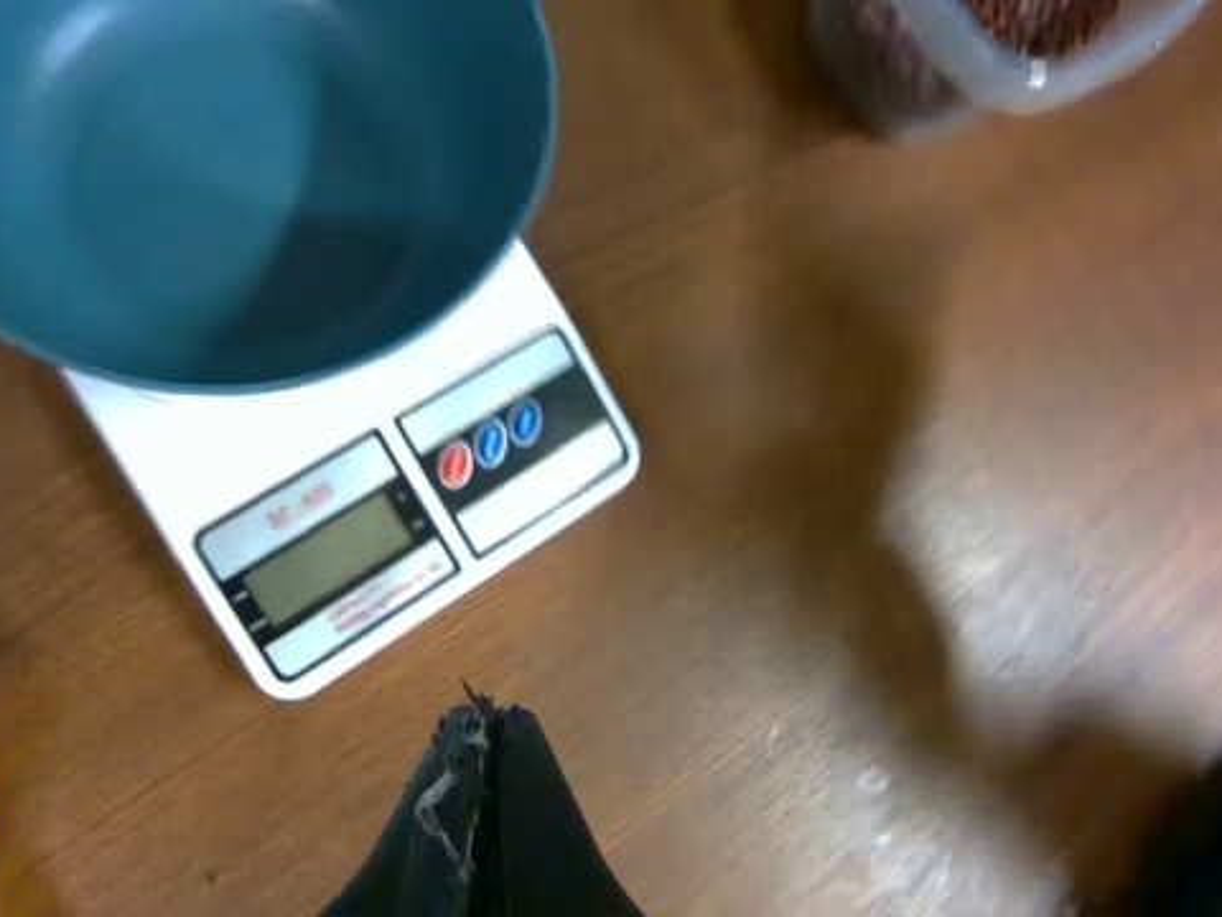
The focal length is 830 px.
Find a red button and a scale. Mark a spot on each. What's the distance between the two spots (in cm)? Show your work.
Red button: at (456, 462), depth ≈ 27.9 cm
Scale: at (347, 492), depth ≈ 26.8 cm
Difference in the image plane ≈ 3.6 cm
Depth difference = 27.9 − 26.8 = 1.1 cm
Distance = √(difference in the image plane² + depth difference²) = √(3.6² + 1.1²) = 3.8 cm
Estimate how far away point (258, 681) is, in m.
0.259
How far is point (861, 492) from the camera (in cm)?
33.4
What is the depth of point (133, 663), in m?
0.265
